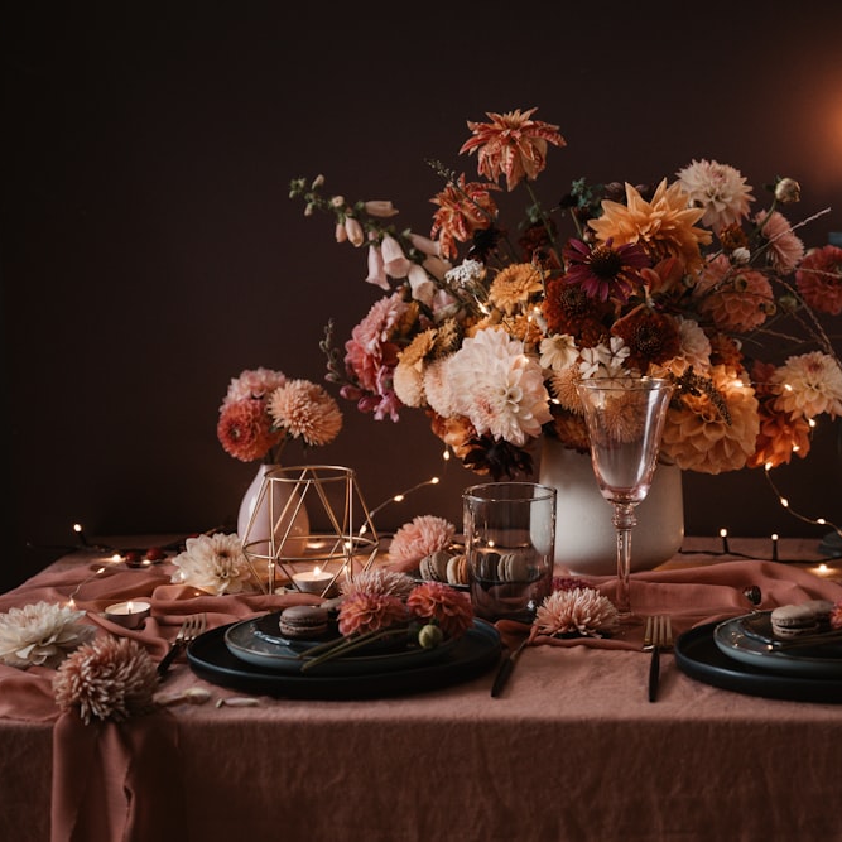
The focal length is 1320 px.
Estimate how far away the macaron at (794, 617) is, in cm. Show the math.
Opposite edges: (770, 622), (824, 610)
Actual size across the line of sight ≈ 4.7 cm
Size in pixels = √((824 − 770)² + (622 − 610)²) = 55 px
Distance = focal length × actual size ÷ size in pixels = 1320 × 4.7 ÷ 55 = 112.8 cm
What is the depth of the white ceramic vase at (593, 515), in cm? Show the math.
Opposite edges: (538, 481), (682, 481)
Actual size across the line of sight ≈ 16.1 cm
Size in pixels = 682 − 538 = 144 px
Distance = focal length × actual size ÷ size in pixels = 1320 × 16.1 ÷ 144 = 147.6 cm
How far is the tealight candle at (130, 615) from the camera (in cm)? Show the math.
Opposite edges: (104, 613), (150, 613)
Actual size across the line of sight ≈ 4.6 cm
Size in pixels = 150 − 104 = 46 px
Distance = focal length × actual size ÷ size in pixels = 1320 × 4.6 ÷ 46 = 132.0 cm
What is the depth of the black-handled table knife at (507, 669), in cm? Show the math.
Opposite edges: (522, 640), (492, 698)
Actual size across the line of sight ≈ 5.6 cm
Size in pixels = √((522 − 492)² + (698 − 640)²) = 65 px
Distance = focal length × actual size ÷ size in pixels = 1320 × 5.6 ÷ 65 = 113.7 cm
